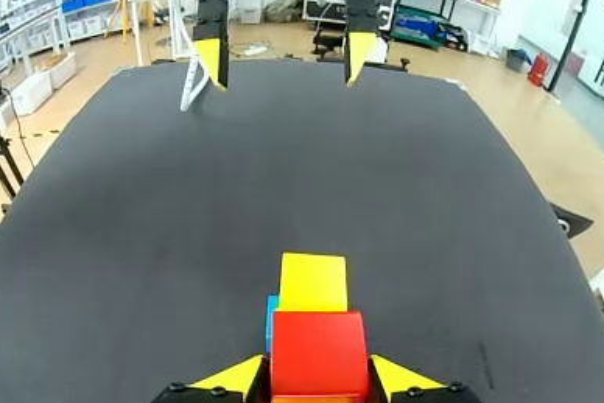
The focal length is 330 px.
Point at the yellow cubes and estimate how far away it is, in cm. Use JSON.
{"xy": [313, 280], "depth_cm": 15.0}
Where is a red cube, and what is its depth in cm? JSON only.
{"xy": [316, 353], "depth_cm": 10.4}
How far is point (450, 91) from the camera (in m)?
0.54
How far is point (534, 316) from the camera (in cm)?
25.6
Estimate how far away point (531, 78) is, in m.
3.44
